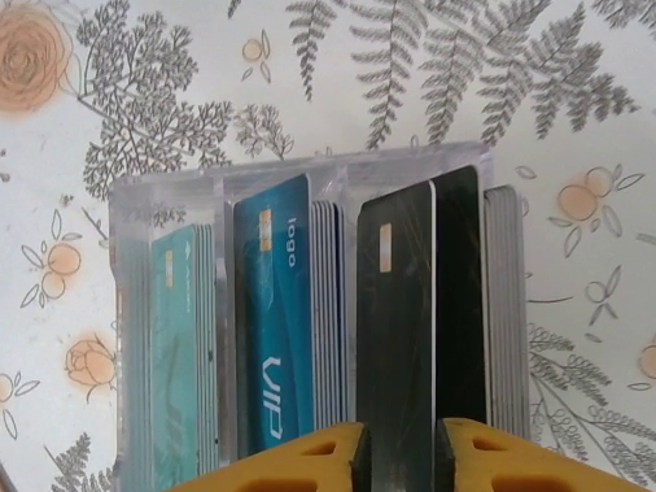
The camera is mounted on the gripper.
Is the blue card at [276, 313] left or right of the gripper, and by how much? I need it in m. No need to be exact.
The lateral move that lines the hand up with the blue card at [276, 313] is 0.03 m to the left.
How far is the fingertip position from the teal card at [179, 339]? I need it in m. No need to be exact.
The separation between the fingertips and the teal card at [179, 339] measures 0.08 m.
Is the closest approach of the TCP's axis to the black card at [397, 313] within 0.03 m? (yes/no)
Yes
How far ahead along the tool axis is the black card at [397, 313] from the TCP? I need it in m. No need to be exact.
Along where the gripper points, the separation between its tips and the black card at [397, 313] is 0.02 m.
